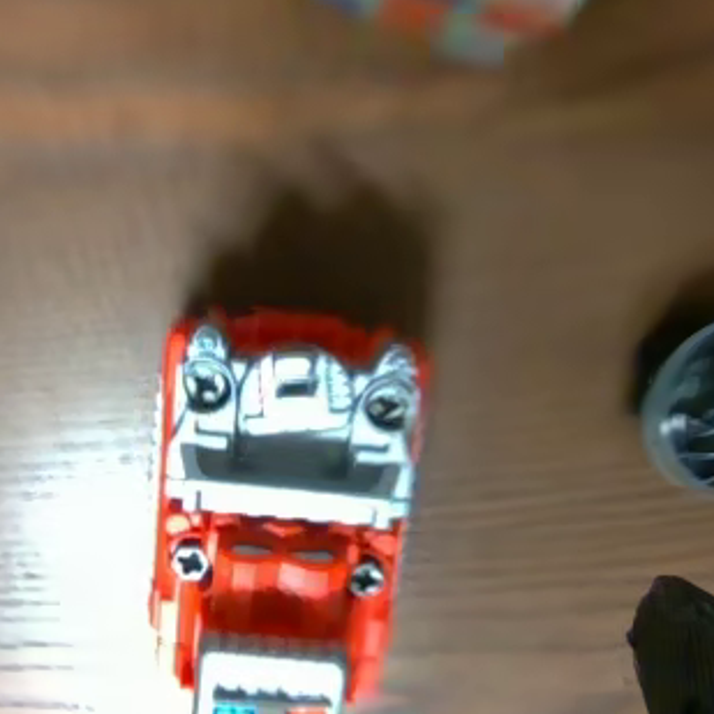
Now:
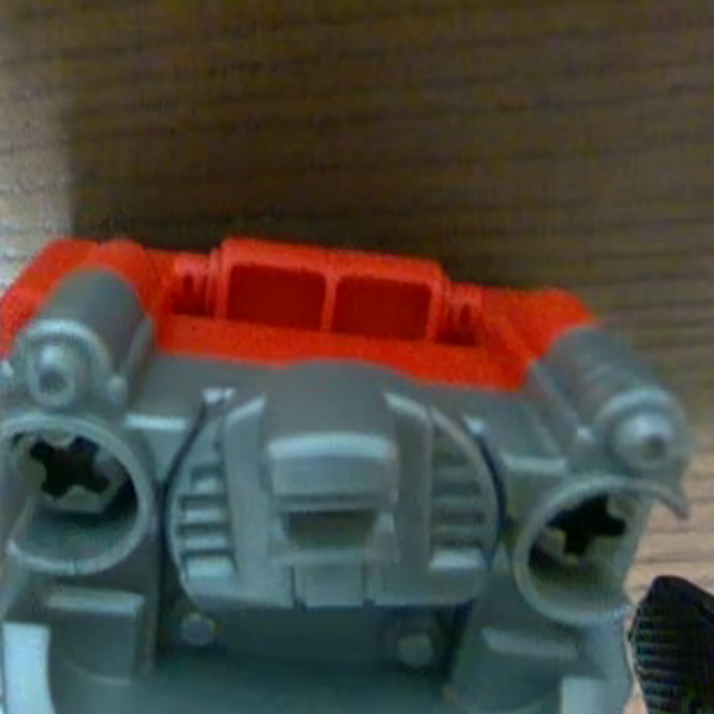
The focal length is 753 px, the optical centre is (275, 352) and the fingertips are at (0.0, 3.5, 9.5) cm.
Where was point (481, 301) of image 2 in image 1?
[358, 333]
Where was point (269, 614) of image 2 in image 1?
[275, 439]
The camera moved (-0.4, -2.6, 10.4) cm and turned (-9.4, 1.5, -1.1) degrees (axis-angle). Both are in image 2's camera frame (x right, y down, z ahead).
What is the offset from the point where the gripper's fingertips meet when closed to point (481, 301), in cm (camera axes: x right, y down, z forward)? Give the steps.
In image 1: (358, 333)
Lens distortion: small
With the camera's turn undone = (358, 333) rotated by (9.4, -1.5, 1.1) degrees = (341, 209)
Parallax in x = 341 - 481 = -140 px
Pixels from centre = 341 - 275 = 66 px
Depth = (focal length * move right - pixels from centre * move ahead) / parallax = (753 * (-0.4) - 66 * 10.4) / (-140) = (-301.2 - 686.4) / (-140) = -987.6 / (-140) = 7.1 cm
Right of the camera = (x - centre x) * depth / focal length = (481 - 275) * 7.1 / 753 = 1.9 cm
Down from the camera = (y - centre y) * depth / focal length = (301 - 352) * 7.1 / 753 = -0.5 cm
From the fingertips = (right, down, depth) - fingertips = (1.9, -0.5, 7.1) - (0.0, 3.5, 9.5) = (1.9, -4.0, -2.4) cm
Between the fingers? no
